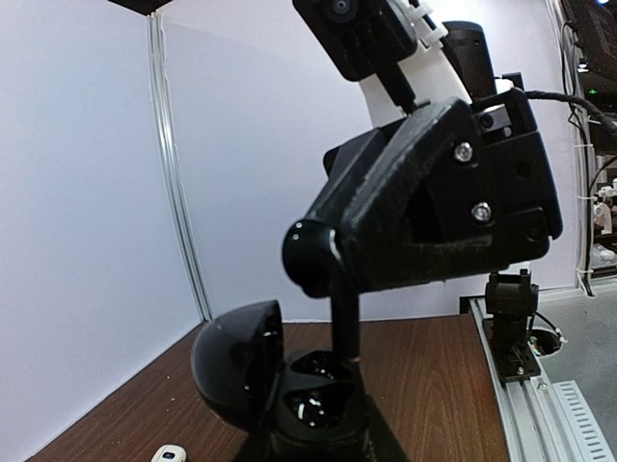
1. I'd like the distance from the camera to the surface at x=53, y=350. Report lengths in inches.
18in
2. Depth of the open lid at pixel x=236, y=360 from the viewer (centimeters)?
6cm
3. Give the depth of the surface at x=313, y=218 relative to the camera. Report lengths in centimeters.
7cm
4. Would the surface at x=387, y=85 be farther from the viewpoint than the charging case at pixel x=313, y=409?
yes
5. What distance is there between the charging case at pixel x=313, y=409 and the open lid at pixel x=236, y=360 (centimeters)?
2cm
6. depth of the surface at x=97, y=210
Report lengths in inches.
24in
